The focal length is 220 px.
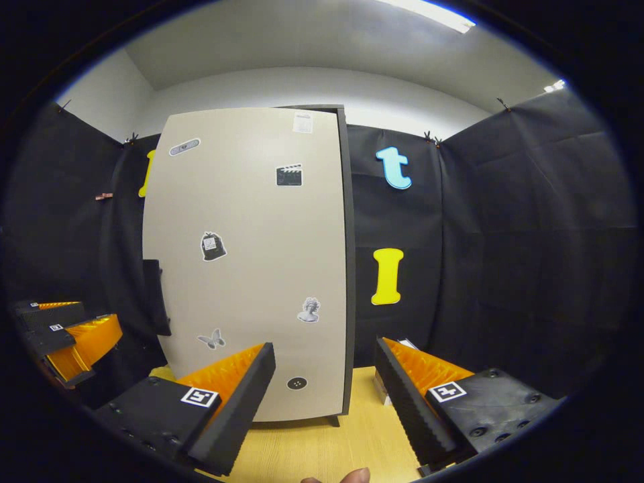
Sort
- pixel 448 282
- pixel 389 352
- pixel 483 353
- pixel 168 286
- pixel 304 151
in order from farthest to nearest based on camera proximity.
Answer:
1. pixel 448 282
2. pixel 483 353
3. pixel 304 151
4. pixel 168 286
5. pixel 389 352

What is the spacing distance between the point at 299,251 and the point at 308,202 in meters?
0.093

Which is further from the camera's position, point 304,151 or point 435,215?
point 435,215

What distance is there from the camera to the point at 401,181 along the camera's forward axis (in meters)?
0.974

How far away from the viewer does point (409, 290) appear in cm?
94.3

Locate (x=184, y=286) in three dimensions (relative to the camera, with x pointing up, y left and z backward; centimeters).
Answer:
(-8.3, 22.6, -29.3)

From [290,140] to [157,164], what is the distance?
27.7 centimetres

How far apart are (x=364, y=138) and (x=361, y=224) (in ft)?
1.716

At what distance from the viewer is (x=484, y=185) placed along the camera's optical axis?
0.709 metres

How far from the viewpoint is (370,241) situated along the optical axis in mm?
944

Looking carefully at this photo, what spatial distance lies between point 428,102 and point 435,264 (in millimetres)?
1440

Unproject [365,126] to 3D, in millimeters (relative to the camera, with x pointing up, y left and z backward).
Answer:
(718, -243, -1008)

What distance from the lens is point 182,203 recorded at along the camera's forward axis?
32.1 centimetres

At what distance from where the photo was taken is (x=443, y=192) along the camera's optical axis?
98.8 centimetres

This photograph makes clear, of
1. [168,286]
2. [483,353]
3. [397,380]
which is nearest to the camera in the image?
[397,380]

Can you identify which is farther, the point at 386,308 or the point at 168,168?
the point at 386,308

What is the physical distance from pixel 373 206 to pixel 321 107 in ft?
2.096

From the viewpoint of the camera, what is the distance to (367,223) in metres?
0.949

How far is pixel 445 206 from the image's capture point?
96.6cm

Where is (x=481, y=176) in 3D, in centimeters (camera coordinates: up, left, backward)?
(33.3, -70.6, -71.4)

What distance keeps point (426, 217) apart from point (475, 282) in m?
0.431

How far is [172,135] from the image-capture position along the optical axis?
12.84 inches

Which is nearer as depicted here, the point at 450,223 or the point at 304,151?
the point at 304,151
